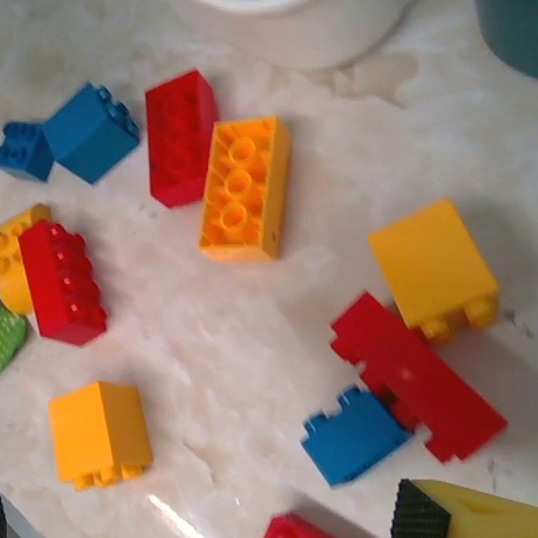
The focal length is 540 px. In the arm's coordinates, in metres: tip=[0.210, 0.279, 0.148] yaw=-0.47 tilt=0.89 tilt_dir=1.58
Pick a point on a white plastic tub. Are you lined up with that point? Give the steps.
White plastic tub: pixel (295, 21)
Spot straight below the gripper: (370, 489)
Gap right in the picture ~ 0.001 m
Gap up in the picture ~ 0.179 m
Picture right, in the arm's axes = (cos(yaw), sin(yaw)) = (cos(-0.47), sin(-0.47)) = (0.892, -0.453)
Picture up, in the arm's axes = (-sin(yaw), cos(yaw)) = (0.453, 0.892)
Move = gap right * picture right + gap up * picture up = 0.001 * (0.892, -0.453) + 0.179 * (0.453, 0.892) = (0.082, 0.159) m
New position = tip + move = (0.210, 0.279) + (0.082, 0.159) = (0.292, 0.438) m
Distance to move = sqrt(0.082**2 + 0.159**2) = 0.179 m
Lined up (within 0.02 m)? 0.179 >= 0.02, so no
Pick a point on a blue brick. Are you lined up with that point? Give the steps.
Blue brick: pixel (93, 131)
Spot straight below the gripper: (370, 489)
Gap right in the picture ~ -0.119 m
Gap up in the picture ~ 0.181 m
Picture right, in the arm's axes = (cos(yaw), sin(yaw)) = (cos(-0.47), sin(-0.47)) = (0.892, -0.453)
Picture up, in the arm's axes = (-sin(yaw), cos(yaw)) = (0.453, 0.892)
Move = gap right * picture right + gap up * picture up = -0.119 * (0.892, -0.453) + 0.181 * (0.453, 0.892) = (-0.024, 0.215) m
New position = tip + move = (0.210, 0.279) + (-0.024, 0.215) = (0.186, 0.494) m
Distance to move = sqrt((-0.024)**2 + 0.215**2) = 0.216 m
Lined up (within 0.02 m)? 0.216 >= 0.02, so no
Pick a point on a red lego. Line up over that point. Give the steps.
Red lego: pixel (65, 294)
Spot straight below the gripper: (370, 489)
Gap right in the picture ~ -0.133 m
Gap up in the picture ~ 0.093 m
Picture right, in the arm's axes = (cos(yaw), sin(yaw)) = (cos(-0.47), sin(-0.47)) = (0.892, -0.453)
Picture up, in the arm's axes = (-sin(yaw), cos(yaw)) = (0.453, 0.892)
Move = gap right * picture right + gap up * picture up = -0.133 * (0.892, -0.453) + 0.093 * (0.453, 0.892) = (-0.077, 0.143) m
New position = tip + move = (0.210, 0.279) + (-0.077, 0.143) = (0.133, 0.422) m
Distance to move = sqrt((-0.077)**2 + 0.143**2) = 0.162 m
Already lined up (within 0.02 m)? 0.162 >= 0.02, so no
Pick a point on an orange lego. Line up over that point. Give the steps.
Orange lego: pixel (95, 421)
Spot straight below the gripper: (370, 489)
Gap right in the picture ~ -0.109 m
Gap up in the picture ~ 0.029 m
Picture right, in the arm's axes = (cos(yaw), sin(yaw)) = (cos(-0.47), sin(-0.47)) = (0.892, -0.453)
Picture up, in the arm's axes = (-sin(yaw), cos(yaw)) = (0.453, 0.892)
Move = gap right * picture right + gap up * picture up = -0.109 * (0.892, -0.453) + 0.029 * (0.453, 0.892) = (-0.084, 0.075) m
New position = tip + move = (0.210, 0.279) + (-0.084, 0.075) = (0.126, 0.354) m
Distance to move = sqrt((-0.084)**2 + 0.075**2) = 0.113 m
Already lined up (within 0.02 m)? 0.113 >= 0.02, so no
